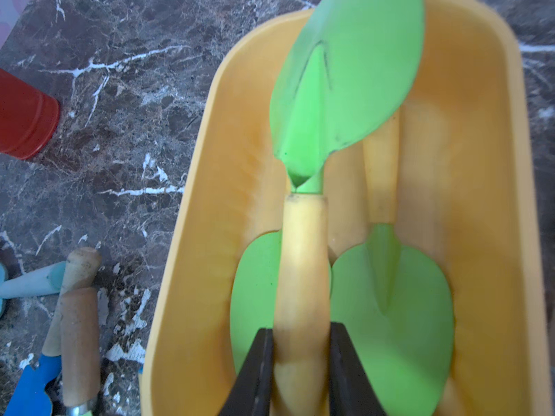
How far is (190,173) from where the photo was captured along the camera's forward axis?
144mm

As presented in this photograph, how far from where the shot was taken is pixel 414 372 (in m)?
0.122

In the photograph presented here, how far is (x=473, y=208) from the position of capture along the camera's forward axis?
11.5 centimetres

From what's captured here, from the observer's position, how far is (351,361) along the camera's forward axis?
0.071 metres

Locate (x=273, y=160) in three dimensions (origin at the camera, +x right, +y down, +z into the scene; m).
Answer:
(-0.002, -0.037, 0.199)

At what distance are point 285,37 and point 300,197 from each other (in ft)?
0.414

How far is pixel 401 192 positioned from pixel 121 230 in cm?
26.0

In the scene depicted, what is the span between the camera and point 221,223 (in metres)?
0.164

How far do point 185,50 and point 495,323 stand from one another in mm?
354

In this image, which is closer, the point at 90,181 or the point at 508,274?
the point at 508,274

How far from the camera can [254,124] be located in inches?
7.42

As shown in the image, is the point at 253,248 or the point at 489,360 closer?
the point at 489,360

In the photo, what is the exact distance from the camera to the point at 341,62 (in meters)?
0.084

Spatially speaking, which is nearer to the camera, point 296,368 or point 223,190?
point 296,368

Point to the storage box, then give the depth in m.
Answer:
(196,252), 0.146 m

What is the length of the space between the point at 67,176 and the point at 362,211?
0.342 metres

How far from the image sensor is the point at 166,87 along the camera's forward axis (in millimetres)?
278

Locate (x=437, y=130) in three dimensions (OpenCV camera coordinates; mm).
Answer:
(112, -50, 156)

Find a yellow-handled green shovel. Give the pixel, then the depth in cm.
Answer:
[303,252], 8.3 cm
